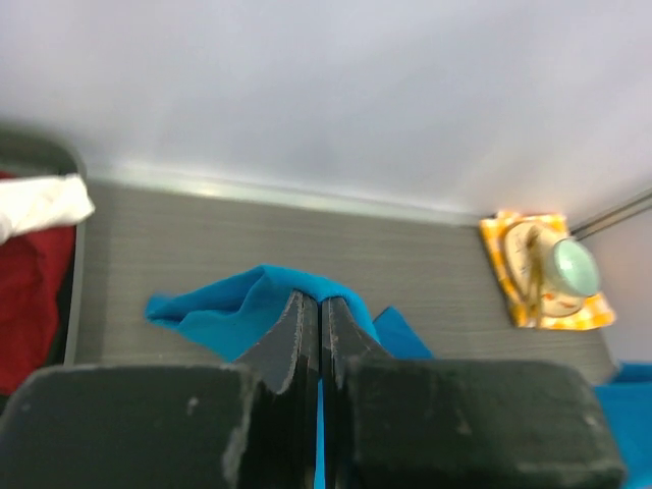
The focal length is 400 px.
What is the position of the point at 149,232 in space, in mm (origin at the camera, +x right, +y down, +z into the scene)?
(-235, -18, 526)

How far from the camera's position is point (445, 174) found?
65.2 cm

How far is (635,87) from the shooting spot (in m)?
0.507

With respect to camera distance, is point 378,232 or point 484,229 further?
point 484,229

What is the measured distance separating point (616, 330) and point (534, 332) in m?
0.234

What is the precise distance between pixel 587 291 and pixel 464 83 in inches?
18.82

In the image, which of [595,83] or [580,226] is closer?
[595,83]

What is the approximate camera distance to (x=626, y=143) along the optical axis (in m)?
0.619

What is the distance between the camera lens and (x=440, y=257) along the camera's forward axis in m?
0.706

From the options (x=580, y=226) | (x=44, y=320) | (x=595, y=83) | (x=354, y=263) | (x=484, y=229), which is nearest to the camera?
(x=44, y=320)

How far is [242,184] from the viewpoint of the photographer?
1.998ft

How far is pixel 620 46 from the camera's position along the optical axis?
1.462ft

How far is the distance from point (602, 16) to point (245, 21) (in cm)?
36.5

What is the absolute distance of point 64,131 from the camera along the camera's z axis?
1.591 ft

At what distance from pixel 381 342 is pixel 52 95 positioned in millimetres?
509

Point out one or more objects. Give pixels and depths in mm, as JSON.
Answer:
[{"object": "white cloth", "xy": [41, 201], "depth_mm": 410}, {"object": "napkin", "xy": [498, 239], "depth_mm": 753}, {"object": "pale mint cup", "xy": [571, 268], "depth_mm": 725}, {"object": "red t-shirt", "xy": [31, 295], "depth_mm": 388}]

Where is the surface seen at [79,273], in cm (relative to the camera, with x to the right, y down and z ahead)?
(-26.2, 2.8, 42.1)

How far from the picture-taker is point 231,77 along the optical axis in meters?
0.436
